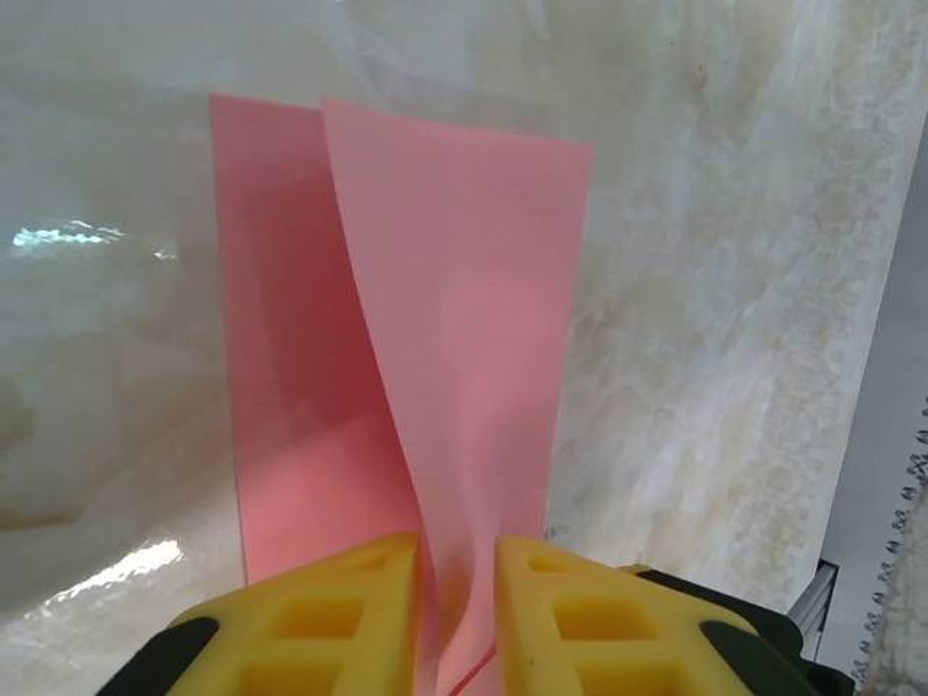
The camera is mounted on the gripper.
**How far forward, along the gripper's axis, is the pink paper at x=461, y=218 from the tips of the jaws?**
Roughly 5.8 centimetres.

